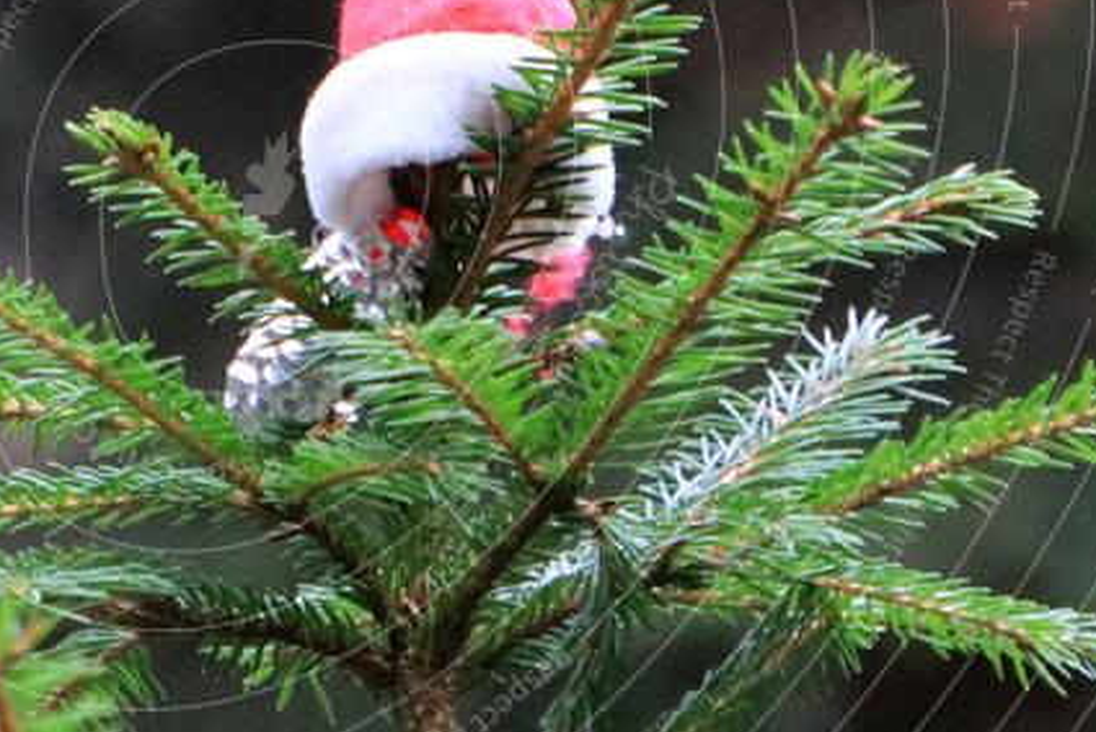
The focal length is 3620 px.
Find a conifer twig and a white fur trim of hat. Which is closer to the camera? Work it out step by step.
Conifer twig: at (657, 358), depth ≈ 64.3 cm
White fur trim of hat: at (425, 128), depth ≈ 72.4 cm
Depths: 64.3 < 72.4
Answer: conifer twig
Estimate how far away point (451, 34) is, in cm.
73.4
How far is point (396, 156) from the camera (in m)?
0.727
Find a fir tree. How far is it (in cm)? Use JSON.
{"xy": [412, 596], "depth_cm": 69.5}
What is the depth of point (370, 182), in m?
0.739
